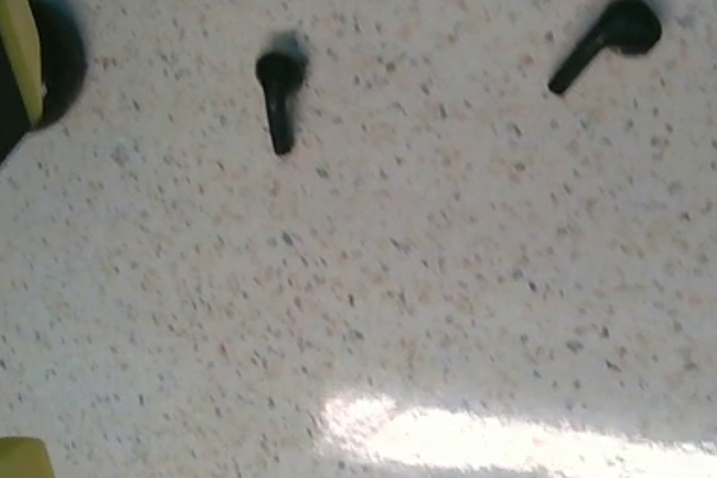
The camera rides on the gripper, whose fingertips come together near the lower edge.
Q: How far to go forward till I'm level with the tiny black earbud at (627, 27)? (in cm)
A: 11.6 cm
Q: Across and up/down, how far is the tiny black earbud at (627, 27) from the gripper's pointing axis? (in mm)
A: Right 53 mm; up 29 mm
